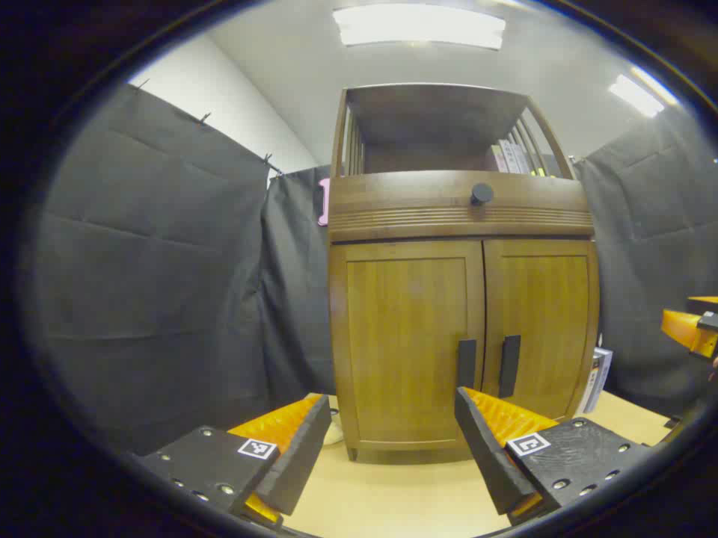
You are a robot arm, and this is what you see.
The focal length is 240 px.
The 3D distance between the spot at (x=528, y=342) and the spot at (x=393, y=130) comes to 980 millimeters.
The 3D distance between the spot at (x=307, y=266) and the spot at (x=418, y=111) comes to 1112 millimeters.
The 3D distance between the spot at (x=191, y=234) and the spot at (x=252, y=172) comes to 786 millimeters.
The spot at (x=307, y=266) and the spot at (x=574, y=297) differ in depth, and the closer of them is the spot at (x=574, y=297).
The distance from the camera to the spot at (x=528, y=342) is 381 millimeters.
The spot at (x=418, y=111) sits 709 millimeters from the camera.
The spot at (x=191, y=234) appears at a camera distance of 1019 millimeters.
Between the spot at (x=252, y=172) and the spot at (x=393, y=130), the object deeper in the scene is the spot at (x=252, y=172).
